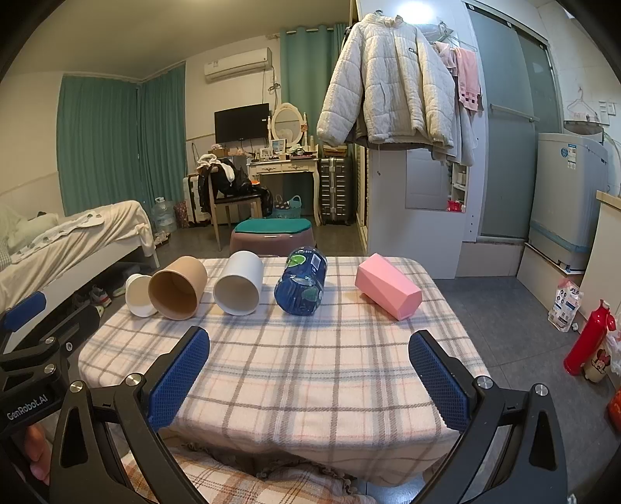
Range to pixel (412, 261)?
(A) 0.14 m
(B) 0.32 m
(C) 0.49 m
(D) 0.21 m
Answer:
C
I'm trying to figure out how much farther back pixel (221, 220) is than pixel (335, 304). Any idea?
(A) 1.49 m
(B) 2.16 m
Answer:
B
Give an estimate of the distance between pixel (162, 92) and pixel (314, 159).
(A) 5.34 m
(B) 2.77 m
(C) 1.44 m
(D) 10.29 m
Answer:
B
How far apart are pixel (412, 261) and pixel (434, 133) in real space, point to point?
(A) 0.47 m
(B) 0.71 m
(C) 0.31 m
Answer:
B
